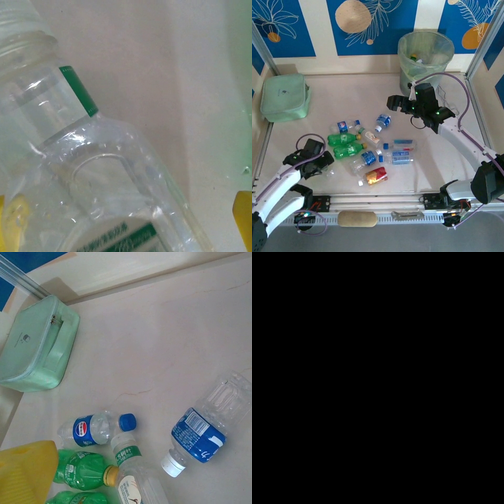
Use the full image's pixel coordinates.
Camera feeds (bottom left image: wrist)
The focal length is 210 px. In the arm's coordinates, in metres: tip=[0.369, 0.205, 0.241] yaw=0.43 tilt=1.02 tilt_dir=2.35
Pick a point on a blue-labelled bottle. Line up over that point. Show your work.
Blue-labelled bottle: pixel (207, 427)
Going straight down, the gripper lands at: (242, 470)
Error right in the image ≈ -0.023 m
Error up in the image ≈ 0.046 m
Image right, in the arm's axes = (cos(yaw), sin(yaw)) = (cos(0.43), sin(0.43)) = (0.909, 0.417)
Image up, in the arm's axes = (-sin(yaw), cos(yaw)) = (-0.417, 0.909)
Move = error right · image right + error up · image up = -0.023 · (0.909, 0.417) + 0.046 · (-0.417, 0.909) = (-0.040, 0.032) m
Target = tip + move = (0.369, 0.205) + (-0.040, 0.032) = (0.329, 0.237) m
Distance to move = √((-0.040)² + 0.032²) = 0.051 m
Already lined up (within 0.02 m)? 0.051 ≥ 0.02, so no
